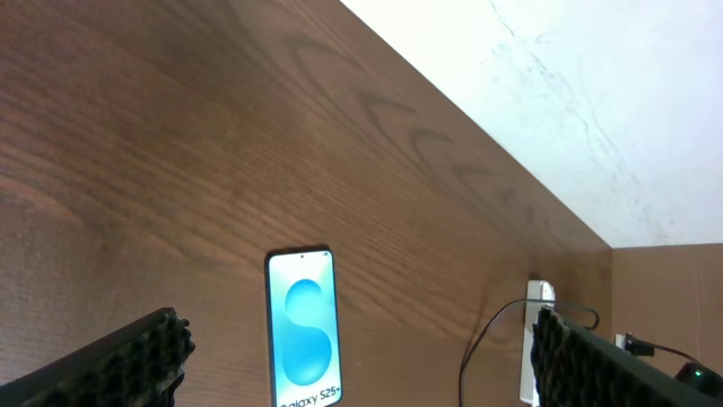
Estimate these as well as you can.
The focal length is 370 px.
the phone seen at (302, 317) distance along gripper axis: 20 cm
the phone seen at (302, 317) left or right of hand: left
